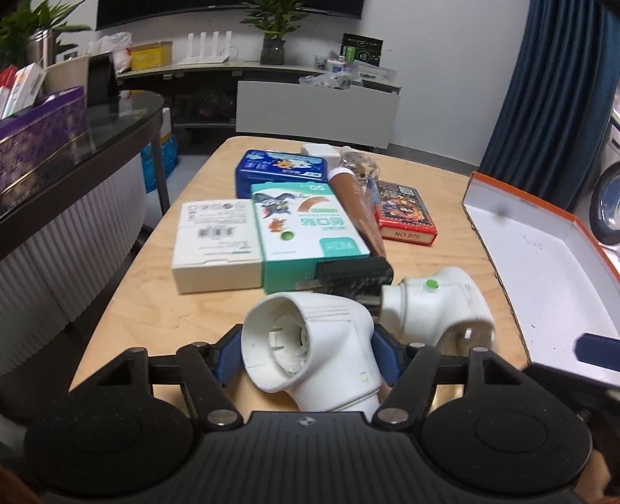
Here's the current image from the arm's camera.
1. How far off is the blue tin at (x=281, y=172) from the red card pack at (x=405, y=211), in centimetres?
They're about 12.3 centimetres apart.
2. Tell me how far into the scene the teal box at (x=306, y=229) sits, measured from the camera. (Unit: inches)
Estimated at 7.8 inches.
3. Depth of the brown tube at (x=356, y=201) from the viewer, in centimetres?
Estimated at 23.4 centimetres.
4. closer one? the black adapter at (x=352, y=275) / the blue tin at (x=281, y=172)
The black adapter sits closer.
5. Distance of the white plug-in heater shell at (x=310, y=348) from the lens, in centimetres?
Approximately 11.2 centimetres.
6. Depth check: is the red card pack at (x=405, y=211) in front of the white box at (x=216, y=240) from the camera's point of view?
Nope
